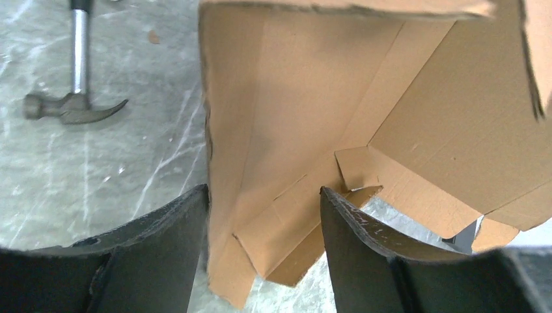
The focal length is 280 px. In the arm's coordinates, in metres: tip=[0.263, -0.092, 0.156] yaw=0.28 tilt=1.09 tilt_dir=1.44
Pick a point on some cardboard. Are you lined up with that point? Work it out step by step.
Cardboard: at (374, 96)
Spot straight below the gripper: (174, 183)
Offset right in the image ≈ 0.167 m
Offset up in the image ≈ 0.092 m
Image right, in the arm's axes = (cos(yaw), sin(yaw)) = (cos(0.28), sin(0.28)) = (0.961, 0.276)
Image up, in the arm's axes = (-sin(yaw), cos(yaw)) = (-0.276, 0.961)
Move = offset right × image right + offset up × image up = 0.167 × (0.961, 0.276) + 0.092 × (-0.276, 0.961) = (0.135, 0.135) m
Target = tip + move = (0.263, -0.092) + (0.135, 0.135) = (0.398, 0.043) m
Length of the move = √(0.135² + 0.135²) = 0.191 m
Lined up (within 0.02 m)? 0.191 ≥ 0.02, so no
